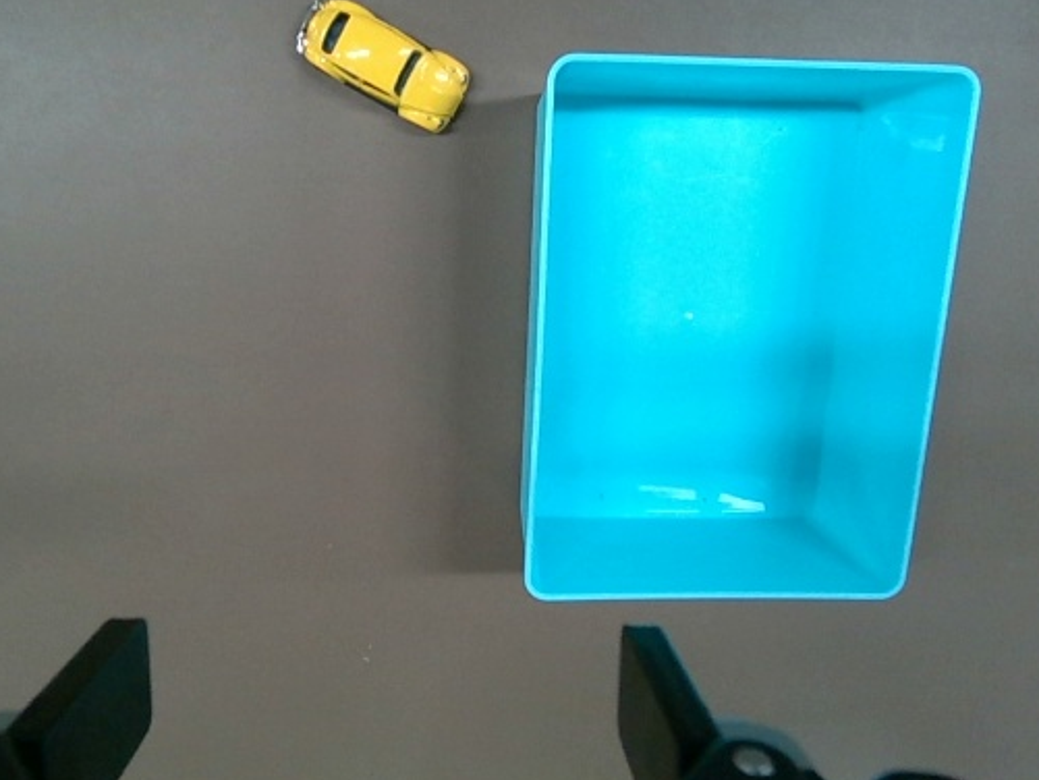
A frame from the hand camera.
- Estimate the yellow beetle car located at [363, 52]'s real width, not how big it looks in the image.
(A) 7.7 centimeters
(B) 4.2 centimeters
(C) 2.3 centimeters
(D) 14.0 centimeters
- B
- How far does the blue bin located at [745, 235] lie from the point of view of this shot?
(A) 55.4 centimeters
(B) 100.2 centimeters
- A
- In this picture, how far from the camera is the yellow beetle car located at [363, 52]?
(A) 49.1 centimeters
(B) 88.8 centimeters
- A
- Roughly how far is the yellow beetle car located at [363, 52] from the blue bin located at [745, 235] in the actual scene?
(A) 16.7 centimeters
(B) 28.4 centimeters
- B
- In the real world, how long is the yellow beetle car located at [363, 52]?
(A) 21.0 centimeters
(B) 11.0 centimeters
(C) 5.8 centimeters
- B
